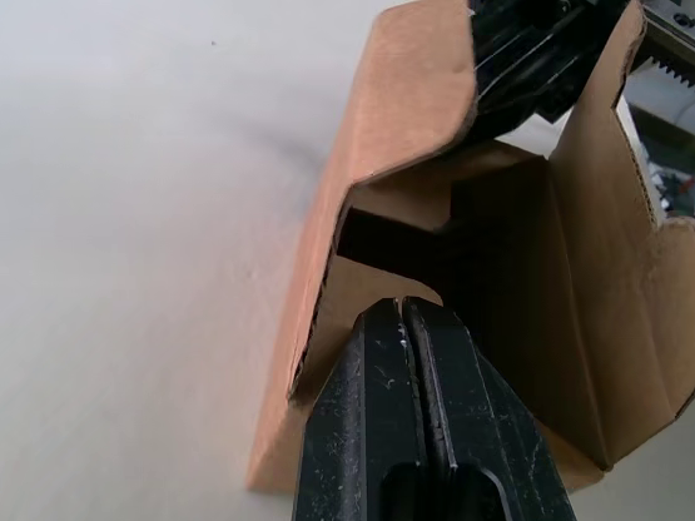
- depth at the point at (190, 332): 14.3 cm
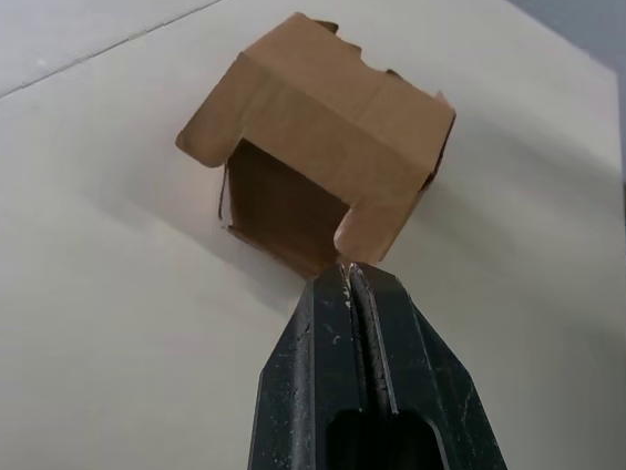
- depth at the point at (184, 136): 18.3 cm
